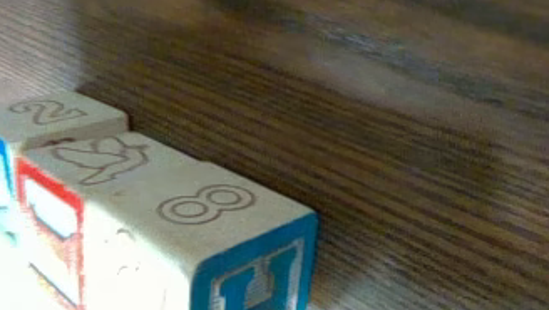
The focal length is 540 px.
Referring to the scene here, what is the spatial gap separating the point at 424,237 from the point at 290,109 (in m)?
0.03

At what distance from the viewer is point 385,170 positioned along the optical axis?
0.09 m

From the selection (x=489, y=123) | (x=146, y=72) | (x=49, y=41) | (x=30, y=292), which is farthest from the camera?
(x=30, y=292)

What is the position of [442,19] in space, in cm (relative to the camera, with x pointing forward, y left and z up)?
(7.7, -2.4, 1.9)

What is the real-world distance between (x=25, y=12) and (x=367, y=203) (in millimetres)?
123

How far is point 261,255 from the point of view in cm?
9.3

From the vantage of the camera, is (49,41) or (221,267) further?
(49,41)

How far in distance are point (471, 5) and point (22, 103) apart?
0.374 feet

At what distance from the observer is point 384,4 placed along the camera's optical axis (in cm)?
8.3

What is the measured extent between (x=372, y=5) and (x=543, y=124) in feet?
0.10

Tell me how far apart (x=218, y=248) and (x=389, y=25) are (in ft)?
0.14

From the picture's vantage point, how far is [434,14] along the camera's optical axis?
0.08 metres

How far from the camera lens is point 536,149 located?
0.241 feet

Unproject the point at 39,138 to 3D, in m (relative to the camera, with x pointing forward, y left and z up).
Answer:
(0.121, 0.053, 0.004)

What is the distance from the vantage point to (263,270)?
95mm

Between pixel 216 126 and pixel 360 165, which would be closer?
pixel 360 165

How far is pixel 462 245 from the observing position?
0.09 m

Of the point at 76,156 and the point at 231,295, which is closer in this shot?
the point at 231,295

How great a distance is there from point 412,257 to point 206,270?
3.5 centimetres

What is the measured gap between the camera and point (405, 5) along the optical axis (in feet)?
0.26

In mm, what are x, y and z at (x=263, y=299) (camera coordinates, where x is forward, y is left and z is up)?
(97, 2, -26)

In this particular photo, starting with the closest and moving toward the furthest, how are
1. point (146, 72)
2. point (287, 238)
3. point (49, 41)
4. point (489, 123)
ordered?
point (489, 123) < point (287, 238) < point (146, 72) < point (49, 41)

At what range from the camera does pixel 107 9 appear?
132 millimetres
